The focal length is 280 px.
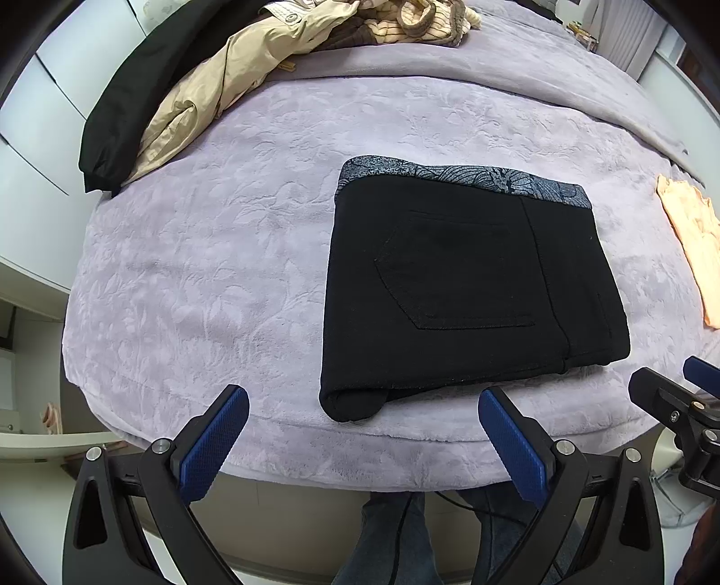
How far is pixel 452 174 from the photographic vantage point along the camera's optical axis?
21.1cm

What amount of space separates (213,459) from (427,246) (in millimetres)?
179

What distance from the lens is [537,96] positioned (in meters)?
0.315

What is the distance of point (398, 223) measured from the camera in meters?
0.196

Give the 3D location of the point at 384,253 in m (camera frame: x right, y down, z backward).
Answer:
(0.016, -0.036, -0.190)

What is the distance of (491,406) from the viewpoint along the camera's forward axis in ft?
0.313

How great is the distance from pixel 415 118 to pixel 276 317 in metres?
0.310

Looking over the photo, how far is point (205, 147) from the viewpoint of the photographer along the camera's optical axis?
31.6cm

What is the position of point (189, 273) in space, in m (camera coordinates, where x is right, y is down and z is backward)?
(-0.193, -0.035, -0.267)

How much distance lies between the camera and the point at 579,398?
0.201 meters

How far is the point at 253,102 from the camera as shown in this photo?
12.88 inches

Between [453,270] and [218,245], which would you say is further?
[218,245]

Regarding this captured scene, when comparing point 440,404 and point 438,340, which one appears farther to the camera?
point 440,404

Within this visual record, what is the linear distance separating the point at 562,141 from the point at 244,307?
51.5 cm

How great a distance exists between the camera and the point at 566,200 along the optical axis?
0.210 metres

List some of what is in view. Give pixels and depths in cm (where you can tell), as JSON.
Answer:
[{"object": "black pants", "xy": [467, 287], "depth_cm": 18.3}, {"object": "black garment", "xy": [121, 112]}, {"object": "lilac bed cover", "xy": [216, 252], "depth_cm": 27.4}, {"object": "beige jacket", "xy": [211, 90], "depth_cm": 26.8}]

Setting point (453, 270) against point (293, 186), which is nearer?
point (453, 270)

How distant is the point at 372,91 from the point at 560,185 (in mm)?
297
